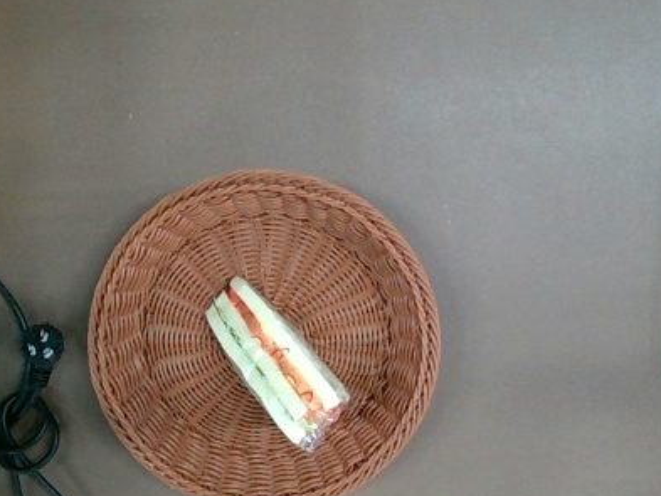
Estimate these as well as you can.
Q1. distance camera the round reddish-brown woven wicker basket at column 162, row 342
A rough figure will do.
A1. 57 cm

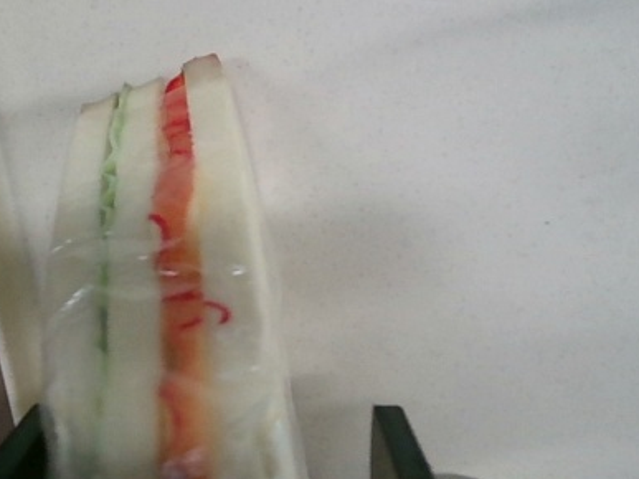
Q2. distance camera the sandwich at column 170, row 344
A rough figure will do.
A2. 13 cm

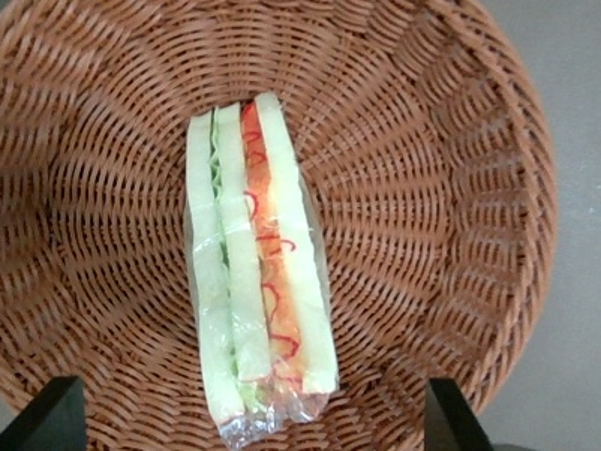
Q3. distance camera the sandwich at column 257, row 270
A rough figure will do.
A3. 23 cm

